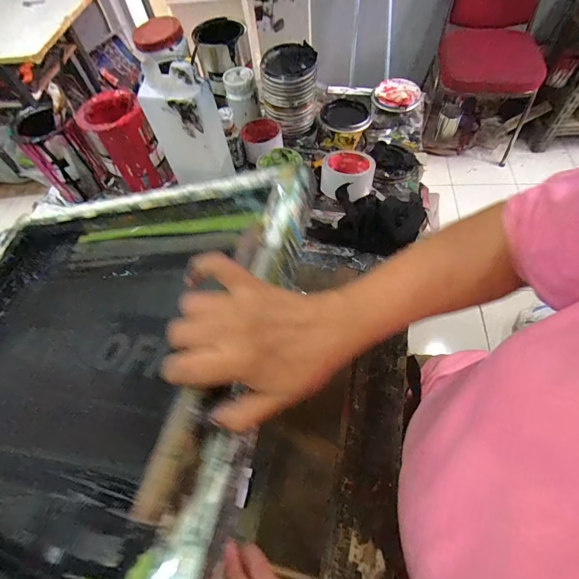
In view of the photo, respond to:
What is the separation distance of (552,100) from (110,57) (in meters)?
1.998

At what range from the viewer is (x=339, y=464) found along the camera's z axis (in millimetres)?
427

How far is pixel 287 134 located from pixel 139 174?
29.9 cm

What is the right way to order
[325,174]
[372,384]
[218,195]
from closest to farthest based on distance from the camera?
[218,195], [372,384], [325,174]

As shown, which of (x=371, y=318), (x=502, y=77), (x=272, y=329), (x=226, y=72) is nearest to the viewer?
(x=272, y=329)

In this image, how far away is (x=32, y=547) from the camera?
28.5cm

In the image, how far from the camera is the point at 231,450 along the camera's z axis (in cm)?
24.9

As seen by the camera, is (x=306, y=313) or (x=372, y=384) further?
(x=372, y=384)

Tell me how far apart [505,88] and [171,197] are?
6.239ft

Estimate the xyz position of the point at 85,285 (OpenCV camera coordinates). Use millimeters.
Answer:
(-296, -5, 487)

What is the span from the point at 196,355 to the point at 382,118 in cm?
70.0

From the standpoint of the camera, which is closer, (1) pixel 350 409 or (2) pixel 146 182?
(1) pixel 350 409

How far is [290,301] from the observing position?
0.877 feet

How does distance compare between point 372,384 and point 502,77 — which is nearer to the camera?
point 372,384

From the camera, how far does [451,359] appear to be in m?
0.533

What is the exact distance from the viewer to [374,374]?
47.4 cm

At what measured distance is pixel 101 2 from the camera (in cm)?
160.4

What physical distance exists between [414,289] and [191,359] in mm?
194

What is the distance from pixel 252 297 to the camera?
0.838ft

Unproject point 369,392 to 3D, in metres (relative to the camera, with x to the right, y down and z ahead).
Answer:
(0.111, 0.142, 0.463)

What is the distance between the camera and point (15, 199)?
2071 mm

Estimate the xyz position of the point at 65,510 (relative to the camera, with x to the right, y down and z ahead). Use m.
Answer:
(-0.196, 0.193, 0.294)

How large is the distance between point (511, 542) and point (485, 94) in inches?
79.14
